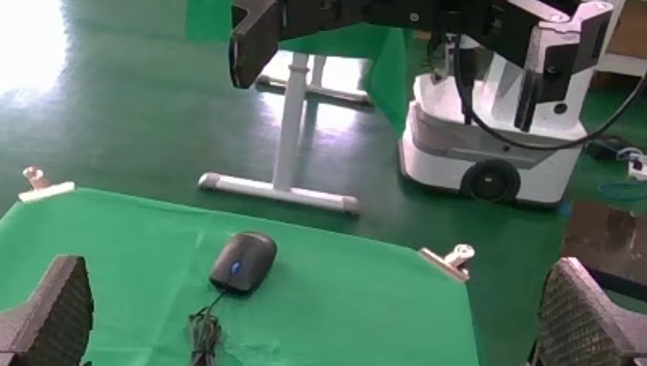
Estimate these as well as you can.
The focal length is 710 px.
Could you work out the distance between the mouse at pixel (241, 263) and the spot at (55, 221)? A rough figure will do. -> ~26 centimeters.
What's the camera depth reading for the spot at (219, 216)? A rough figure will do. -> ~95 centimeters.
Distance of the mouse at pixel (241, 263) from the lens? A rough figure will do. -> ~85 centimeters.
